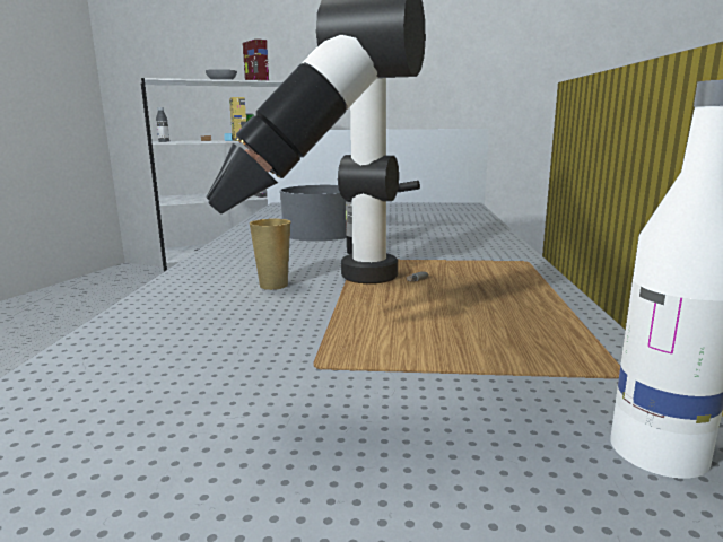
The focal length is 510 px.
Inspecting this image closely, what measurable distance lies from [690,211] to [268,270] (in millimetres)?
643

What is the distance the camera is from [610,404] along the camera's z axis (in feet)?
1.690

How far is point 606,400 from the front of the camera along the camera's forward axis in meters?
0.523

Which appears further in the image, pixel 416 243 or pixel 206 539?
pixel 416 243

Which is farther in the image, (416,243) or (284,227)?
(416,243)

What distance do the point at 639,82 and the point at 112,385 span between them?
47.68 inches

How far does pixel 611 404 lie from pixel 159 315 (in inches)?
24.25

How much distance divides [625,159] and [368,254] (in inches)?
28.88

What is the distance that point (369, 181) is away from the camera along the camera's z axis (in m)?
0.860

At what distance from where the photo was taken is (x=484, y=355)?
2.043ft

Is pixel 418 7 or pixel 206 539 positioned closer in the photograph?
pixel 206 539

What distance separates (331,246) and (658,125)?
74.6cm

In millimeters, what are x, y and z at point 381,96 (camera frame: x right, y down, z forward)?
(33, -287, 842)

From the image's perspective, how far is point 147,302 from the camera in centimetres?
83.1

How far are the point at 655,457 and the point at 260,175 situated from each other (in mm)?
409

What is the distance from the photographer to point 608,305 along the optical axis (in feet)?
4.311

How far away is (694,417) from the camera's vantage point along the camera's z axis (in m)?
0.393

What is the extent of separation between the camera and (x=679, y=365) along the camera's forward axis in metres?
0.385

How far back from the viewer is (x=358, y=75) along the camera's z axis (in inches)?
19.08

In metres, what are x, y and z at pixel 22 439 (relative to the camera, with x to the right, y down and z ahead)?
(-0.310, 0.154, 0.467)

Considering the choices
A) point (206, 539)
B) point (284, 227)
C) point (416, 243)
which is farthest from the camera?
point (416, 243)

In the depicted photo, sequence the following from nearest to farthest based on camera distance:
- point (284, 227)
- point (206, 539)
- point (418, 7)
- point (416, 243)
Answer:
point (206, 539)
point (418, 7)
point (284, 227)
point (416, 243)

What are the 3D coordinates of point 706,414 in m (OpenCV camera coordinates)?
(0.265, 0.111, 0.393)
